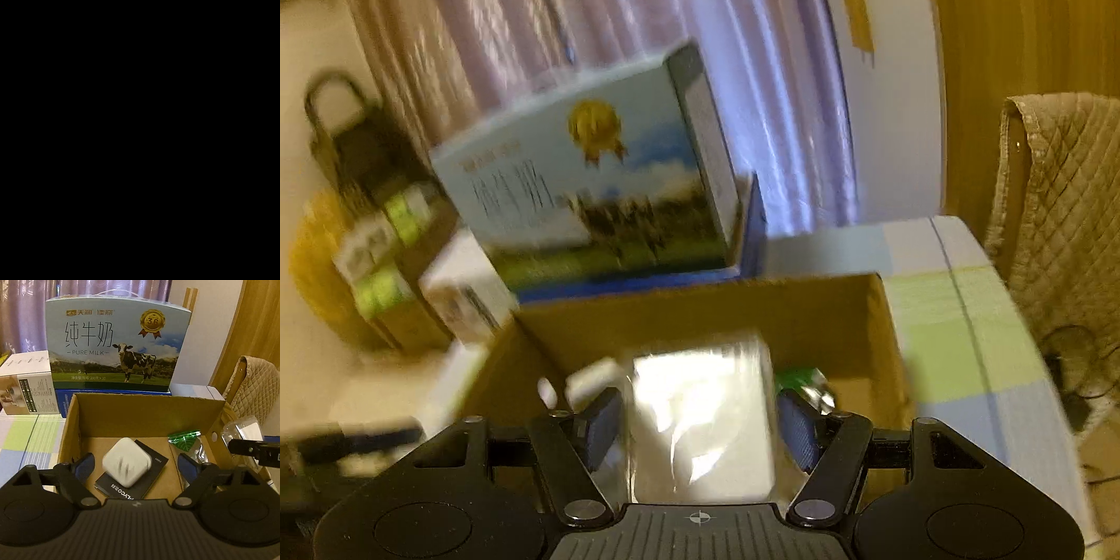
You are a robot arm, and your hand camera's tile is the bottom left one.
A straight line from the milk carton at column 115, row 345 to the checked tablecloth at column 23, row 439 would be 31.1 centimetres long.
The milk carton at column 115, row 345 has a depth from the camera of 27.9 centimetres.
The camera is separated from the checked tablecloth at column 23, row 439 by 31.8 centimetres.
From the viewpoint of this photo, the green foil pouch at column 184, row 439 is 36.9 centimetres away.
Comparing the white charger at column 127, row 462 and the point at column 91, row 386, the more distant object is the point at column 91, row 386.
